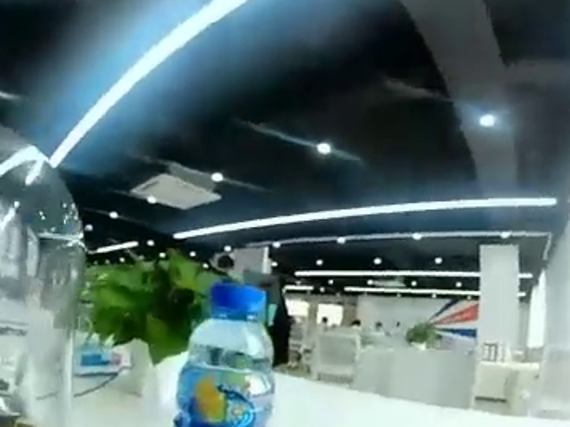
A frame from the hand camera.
From where the camera sits, does pixel [146, 275] lie nearer than pixel [101, 163]? Write 1 for yes and 0 for no.
Answer: 1
Tell me the distance between the camera and pixel [490, 328]. Write numbers in words.
Answer: four hundred one centimetres
How far back from pixel [338, 55] is pixel [146, 171] along the optical axis? Write numbers in words.
Answer: one hundred sixty centimetres
Compared with pixel [96, 311], is pixel [327, 53] closer to the camera? Write 1 for yes and 0 for no.
Answer: 0
Give an estimate of the distance between pixel [146, 275] and pixel [490, 328]. Write numbers in words.
Answer: four hundred ninety-one centimetres
